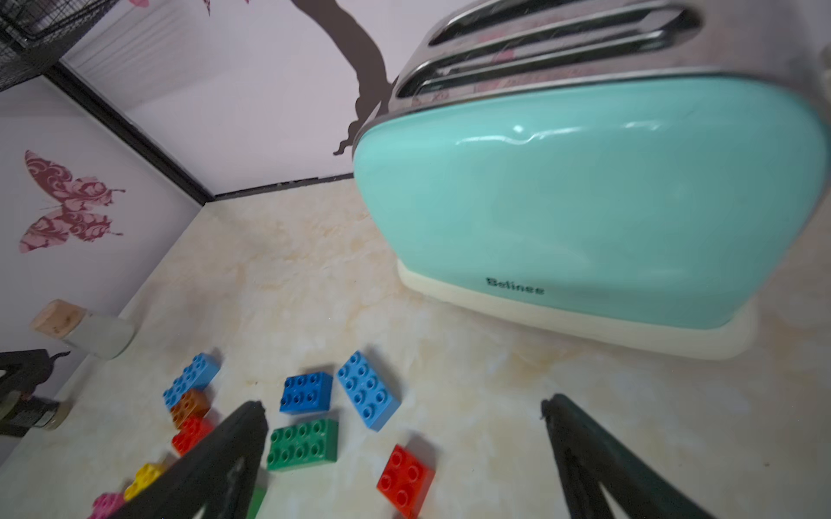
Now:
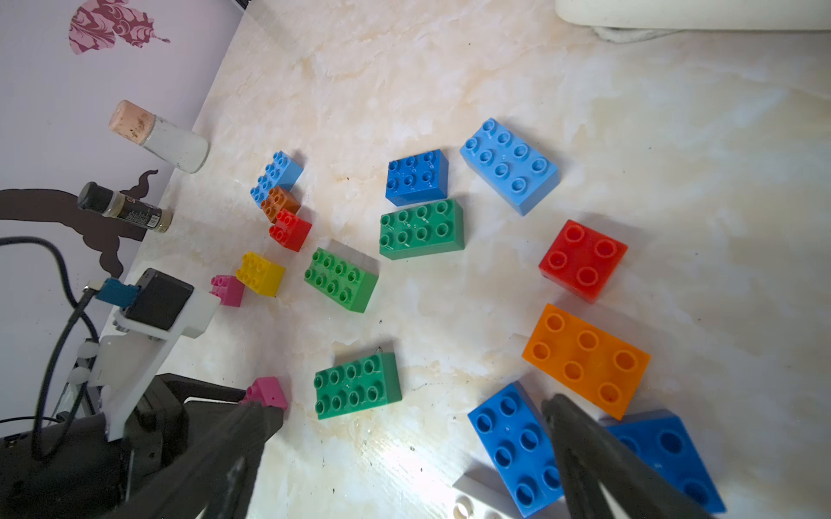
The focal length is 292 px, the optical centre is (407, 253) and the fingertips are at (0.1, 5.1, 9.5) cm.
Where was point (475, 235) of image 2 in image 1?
[345, 449]
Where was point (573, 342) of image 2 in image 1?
out of view
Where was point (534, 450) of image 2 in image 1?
out of view
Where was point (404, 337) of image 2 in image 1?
out of view
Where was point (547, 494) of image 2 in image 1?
out of view
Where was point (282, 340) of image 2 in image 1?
out of view
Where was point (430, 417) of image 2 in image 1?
out of view
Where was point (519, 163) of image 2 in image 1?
[369, 393]
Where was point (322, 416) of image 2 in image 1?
out of view
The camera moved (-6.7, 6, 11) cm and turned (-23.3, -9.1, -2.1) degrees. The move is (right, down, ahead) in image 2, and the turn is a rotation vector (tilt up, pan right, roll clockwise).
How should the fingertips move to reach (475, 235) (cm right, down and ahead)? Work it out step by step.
Match in image 1: (345, 449)
Lens distortion: small
Without the rotation = (345, 449) rotated by (23.3, 9.1, 2.1) degrees = (395, 304)
Parallax in x = 395 - 475 = -80 px
Pixels from centre = 395 - 407 = -12 px
Depth = (focal length * move right - pixels from centre * move ahead) / parallax = (292 * (-6.7) - (-12) * 11) / (-80) = (-1956.4 - (-132)) / (-80) = -1824.4 / (-80) = 22.8 cm
Right of the camera = (x - centre x) * depth / focal length = (475 - 407) * 22.8 / 292 = 5.3 cm
Down from the camera = (y - centre y) * depth / focal length = (235 - 253) * 22.8 / 292 = -1.4 cm
From the fingertips = (right, down, depth) - fingertips = (5.3, -1.4, 22.8) - (0.1, 5.1, 9.5) = (5.2, -6.5, 13.3) cm
Between the fingers? no
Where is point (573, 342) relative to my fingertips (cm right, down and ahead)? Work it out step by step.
Match in image 1: out of view, so can't triangulate
Estimated depth: about 15.3 cm
Right of the camera: about 8.7 cm
Down from the camera: about 4.4 cm
From the fingertips = (right, down, depth) - fingertips = (8.7, 4.4, 15.3) - (0.1, 5.1, 9.5) = (8.6, -0.7, 5.8) cm
Between the fingers? no
